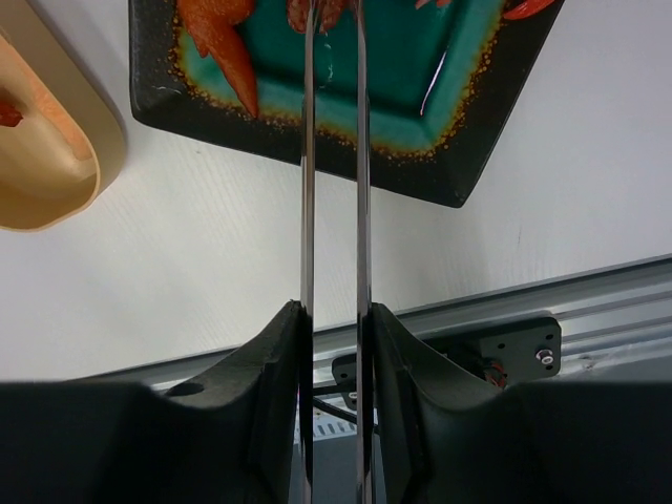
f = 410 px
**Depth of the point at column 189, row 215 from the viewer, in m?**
0.294m, roughly.

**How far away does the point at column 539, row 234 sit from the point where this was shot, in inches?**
The depth is 11.9in.

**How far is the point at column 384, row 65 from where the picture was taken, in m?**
I'd say 0.229m.

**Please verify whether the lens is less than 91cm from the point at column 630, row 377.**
yes

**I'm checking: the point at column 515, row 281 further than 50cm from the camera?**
no

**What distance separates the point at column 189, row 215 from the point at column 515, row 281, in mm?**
Roughly 254mm in a straight line.

